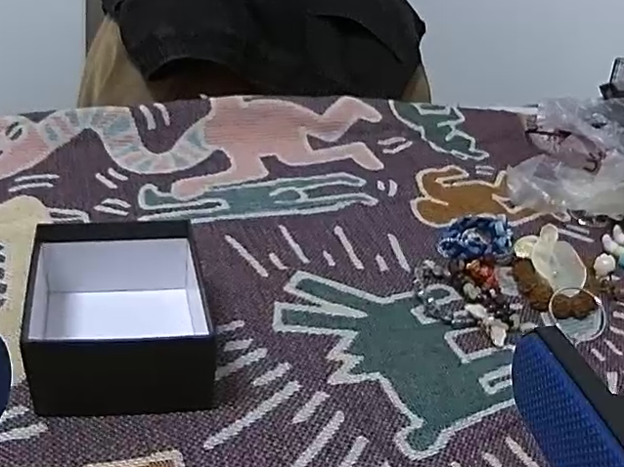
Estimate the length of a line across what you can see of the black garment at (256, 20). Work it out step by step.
Actual span: about 48.5 cm
Endpoints: (102, 4), (421, 38)
Apparent span = sqrt((421 - 102)^2 + (38 - 4)^2) = 321 px
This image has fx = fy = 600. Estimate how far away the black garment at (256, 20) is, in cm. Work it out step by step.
Depth = focal length * actual span / apparent span = 600 * 48.5 / 321 = 90.7 cm
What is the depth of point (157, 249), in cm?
39.4
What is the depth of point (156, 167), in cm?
57.7
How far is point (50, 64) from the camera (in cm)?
177.3
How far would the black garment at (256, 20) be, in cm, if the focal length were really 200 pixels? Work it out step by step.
Depth = focal length * actual span / apparent span = 200 * 48.5 / 321 = 30.2 cm
